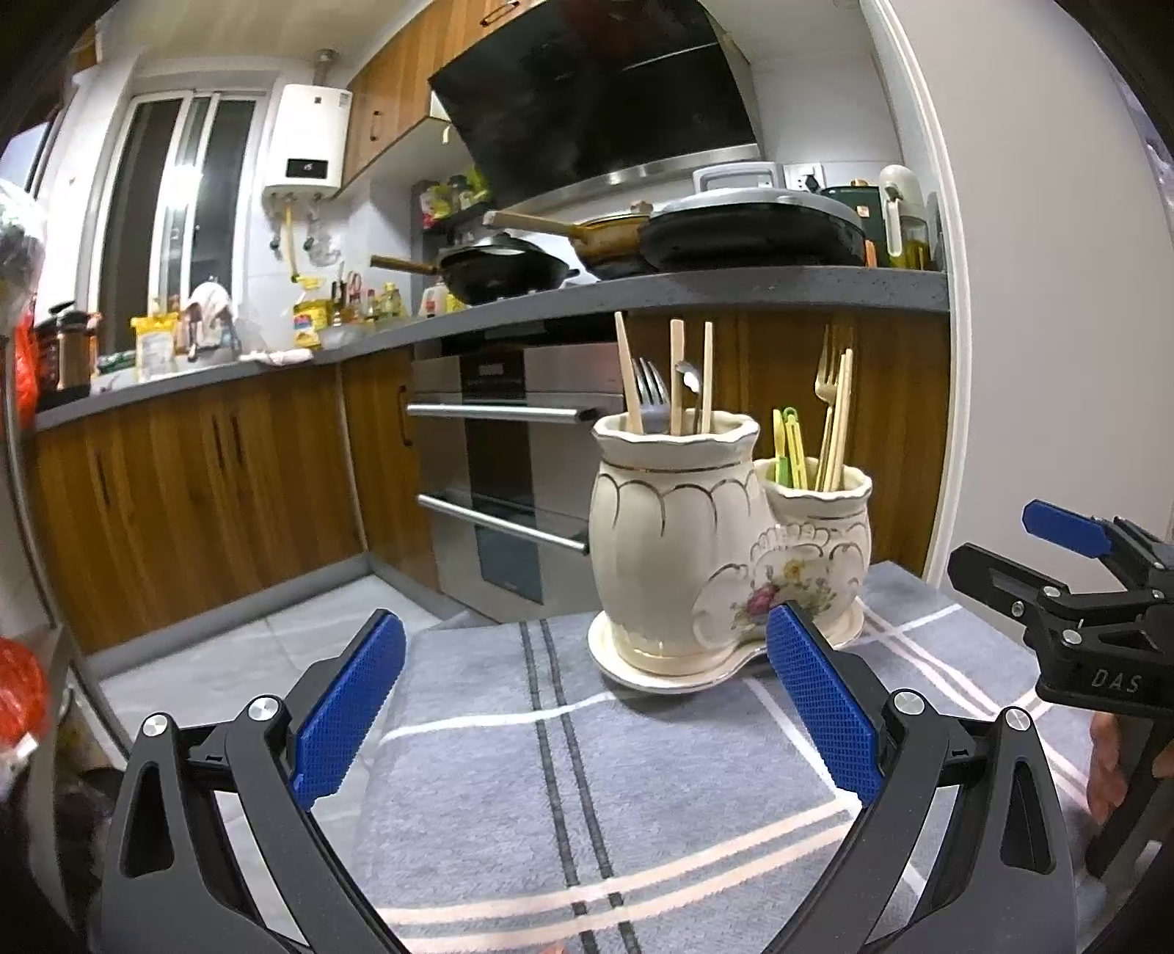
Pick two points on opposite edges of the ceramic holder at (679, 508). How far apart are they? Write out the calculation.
Real size ≈ 8.2 cm
Edges: (590, 547), (753, 541)
Apparent size = √((753 - 590)² + (547 - 541)²) = 163 px
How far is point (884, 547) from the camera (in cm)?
45.5
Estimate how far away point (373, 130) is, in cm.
119.0
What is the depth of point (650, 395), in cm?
26.5
